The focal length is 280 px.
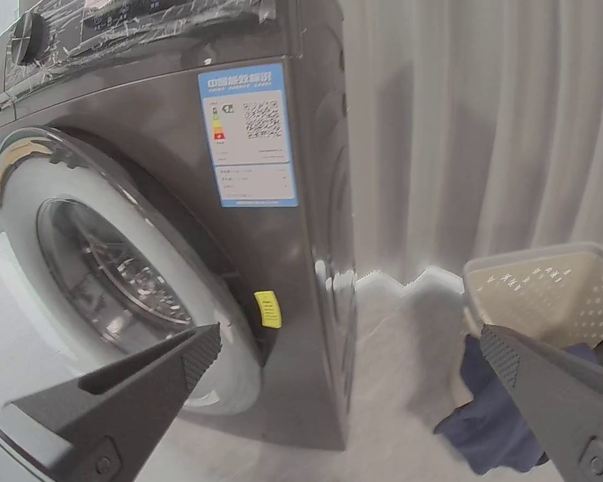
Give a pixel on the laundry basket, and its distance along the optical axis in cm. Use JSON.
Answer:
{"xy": [558, 292], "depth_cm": 52.6}

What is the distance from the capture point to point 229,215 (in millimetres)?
248

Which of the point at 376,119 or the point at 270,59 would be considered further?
the point at 376,119

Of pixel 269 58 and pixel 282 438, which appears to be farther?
pixel 282 438

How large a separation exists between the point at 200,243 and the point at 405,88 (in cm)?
62.0

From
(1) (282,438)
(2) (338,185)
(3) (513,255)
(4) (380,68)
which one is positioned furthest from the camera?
(4) (380,68)

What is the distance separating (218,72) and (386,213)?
0.758 metres

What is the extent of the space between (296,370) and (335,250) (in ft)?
0.547

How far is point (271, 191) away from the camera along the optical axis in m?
0.225

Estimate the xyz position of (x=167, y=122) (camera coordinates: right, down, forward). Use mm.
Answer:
(-113, -93, 211)

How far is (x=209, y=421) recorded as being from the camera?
1.963 feet

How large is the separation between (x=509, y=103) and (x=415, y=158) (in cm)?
30.1

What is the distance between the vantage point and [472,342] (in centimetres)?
41.2

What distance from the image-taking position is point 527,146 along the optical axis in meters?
0.629

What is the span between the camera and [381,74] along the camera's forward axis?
0.641 m

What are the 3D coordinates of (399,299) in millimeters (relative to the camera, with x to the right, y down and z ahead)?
(326, 207, 924)

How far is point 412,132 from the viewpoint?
0.646 meters

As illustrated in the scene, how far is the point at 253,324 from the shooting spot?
0.325m
